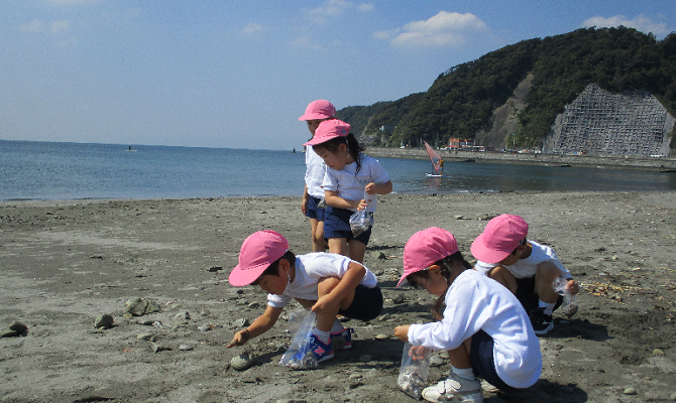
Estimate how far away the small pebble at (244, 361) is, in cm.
281.8
